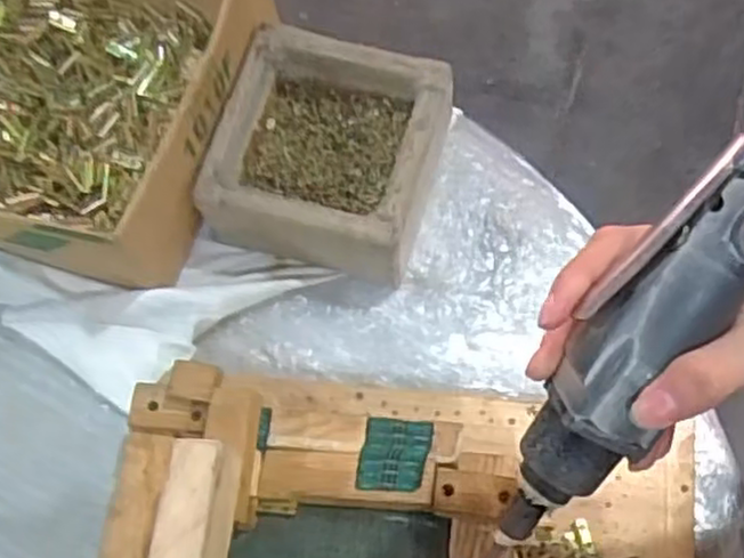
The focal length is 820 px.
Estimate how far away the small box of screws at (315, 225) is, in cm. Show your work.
Opposite edges: (353, 43), (294, 259)
Real size ≈ 18.3 cm
Apparent size = √((353 − 294)² + (259 − 43)²) = 224 px
Depth = focal length × real size ÷ apparent size = 820 × 18.3 ÷ 224 = 67.0 cm
